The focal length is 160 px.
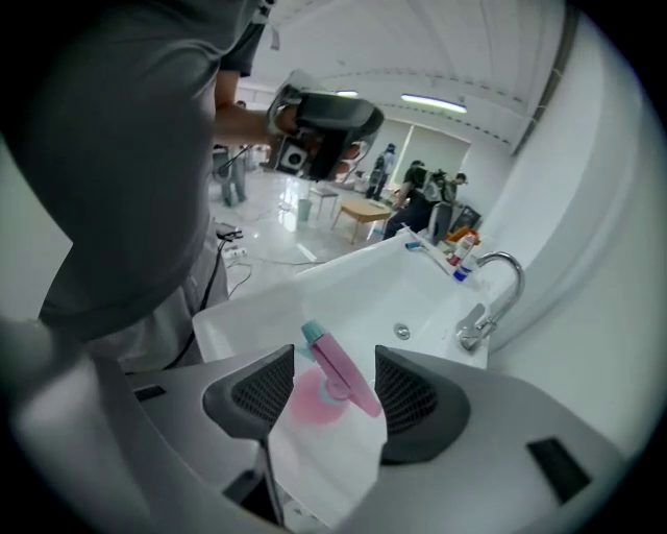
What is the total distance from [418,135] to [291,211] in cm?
396.6

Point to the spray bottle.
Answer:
(337, 371)

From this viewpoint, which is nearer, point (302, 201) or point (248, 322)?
point (248, 322)

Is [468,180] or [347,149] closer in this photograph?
[347,149]

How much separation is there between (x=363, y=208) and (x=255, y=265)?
61.72 inches

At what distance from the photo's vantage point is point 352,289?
45.2 centimetres

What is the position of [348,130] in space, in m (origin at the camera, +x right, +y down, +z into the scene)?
(0.015, -0.133, 0.124)

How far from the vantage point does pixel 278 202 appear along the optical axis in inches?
104.25

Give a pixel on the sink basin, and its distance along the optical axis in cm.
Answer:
(392,302), 44.5 cm

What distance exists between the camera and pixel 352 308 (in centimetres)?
40.5

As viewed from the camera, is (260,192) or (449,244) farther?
(260,192)

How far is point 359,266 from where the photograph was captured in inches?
20.65

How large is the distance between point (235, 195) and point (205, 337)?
3.050m

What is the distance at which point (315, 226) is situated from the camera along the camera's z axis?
2351mm

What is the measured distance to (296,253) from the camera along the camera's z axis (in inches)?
73.62

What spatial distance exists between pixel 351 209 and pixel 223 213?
2.030 metres

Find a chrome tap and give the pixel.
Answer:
(475, 333)

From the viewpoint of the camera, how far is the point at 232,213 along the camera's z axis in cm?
220.5

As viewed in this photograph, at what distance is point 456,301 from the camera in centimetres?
49.4

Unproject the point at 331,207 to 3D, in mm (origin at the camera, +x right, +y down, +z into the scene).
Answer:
(-30, -1184, 2931)
